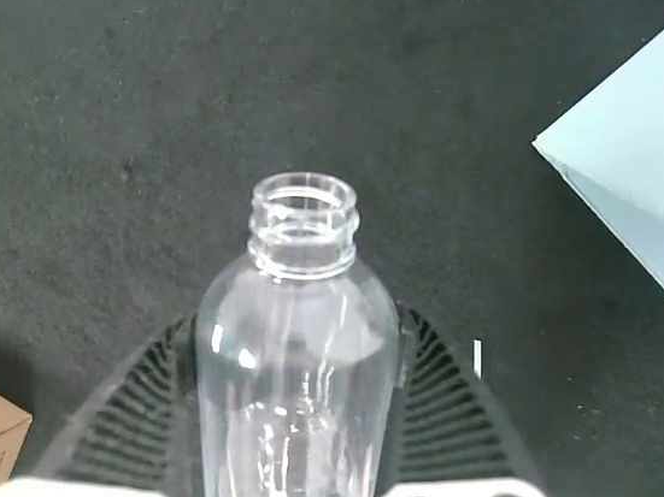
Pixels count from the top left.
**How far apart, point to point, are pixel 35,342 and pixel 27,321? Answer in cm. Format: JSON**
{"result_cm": 1.2}

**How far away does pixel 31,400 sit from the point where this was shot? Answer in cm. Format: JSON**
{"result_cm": 30.4}

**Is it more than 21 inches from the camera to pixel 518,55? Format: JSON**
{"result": false}

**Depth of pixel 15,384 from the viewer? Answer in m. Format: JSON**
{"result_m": 0.306}

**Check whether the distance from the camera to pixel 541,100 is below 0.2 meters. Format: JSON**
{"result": false}

